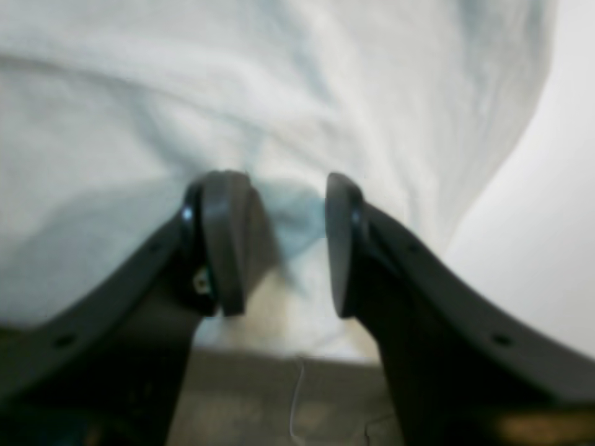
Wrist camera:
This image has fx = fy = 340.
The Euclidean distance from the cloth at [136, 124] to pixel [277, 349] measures 3 in.
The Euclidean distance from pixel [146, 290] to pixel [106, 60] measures 3 in.
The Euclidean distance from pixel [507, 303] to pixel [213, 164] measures 6 in.
